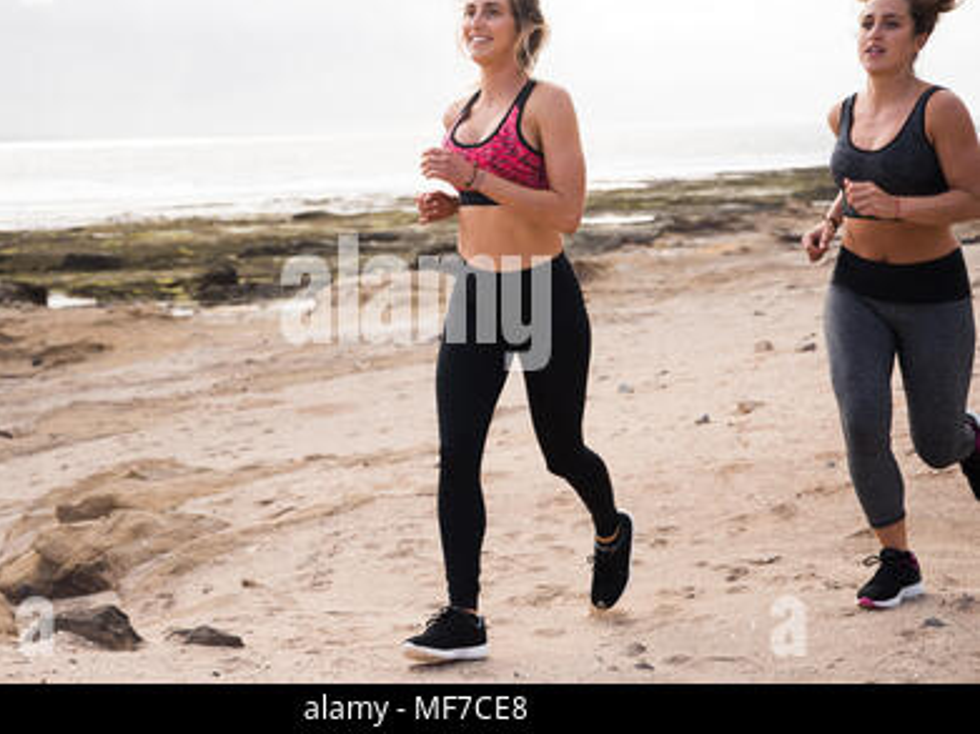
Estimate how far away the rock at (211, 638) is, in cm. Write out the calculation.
Opposite edges: (169, 632), (242, 639)
Real size ≈ 26.0 cm
Size in pixels = √((242 − 169)² + (639 − 632)²) = 73 px
Focal length ≈ 1150 px
Distance = focal length × real size ÷ size in pixels = 1150 × 26.0 ÷ 73 = 409.6 cm
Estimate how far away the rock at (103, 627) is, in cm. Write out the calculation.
Opposite edges: (53, 628), (134, 628)
Real size ≈ 29.2 cm
Size in pixels = 134 − 53 = 81 px
Distance = focal length × real size ÷ size in pixels = 1150 × 29.2 ÷ 81 = 414.6 cm
